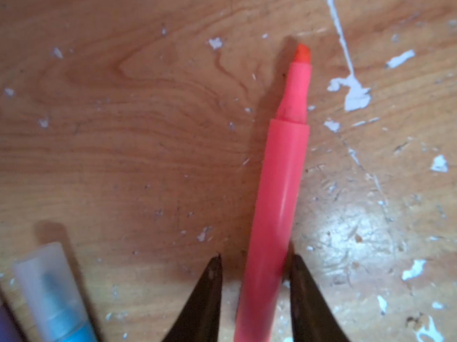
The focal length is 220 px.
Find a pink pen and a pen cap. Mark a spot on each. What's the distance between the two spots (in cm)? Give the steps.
Pink pen: at (288, 130), depth ≈ 7.7 cm
Pen cap: at (45, 277), depth ≈ 9.5 cm
Gap in the image plane ≈ 11.8 cm
Depth gap = 9.5 - 7.7 = 1.8 cm
Distance = √(gap in the image plane² + depth gap²) = √(11.8² + 1.8²) = 11.9 cm
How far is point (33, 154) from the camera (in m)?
0.095
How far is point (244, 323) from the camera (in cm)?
9.1
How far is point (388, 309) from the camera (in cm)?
10.0
